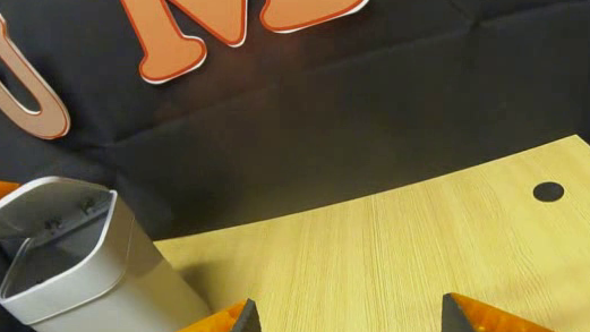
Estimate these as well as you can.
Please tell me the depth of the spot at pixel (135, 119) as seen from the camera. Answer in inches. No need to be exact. It's about 23 in away.
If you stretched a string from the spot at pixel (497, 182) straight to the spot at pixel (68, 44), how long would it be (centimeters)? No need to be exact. 80 cm
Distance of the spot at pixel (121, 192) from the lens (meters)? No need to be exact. That's 0.70 m.
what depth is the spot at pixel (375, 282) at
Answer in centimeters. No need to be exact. Somewhere near 51 cm.
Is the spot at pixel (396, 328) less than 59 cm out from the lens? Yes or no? Yes.
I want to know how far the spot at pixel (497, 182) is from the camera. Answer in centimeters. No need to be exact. 58 cm.
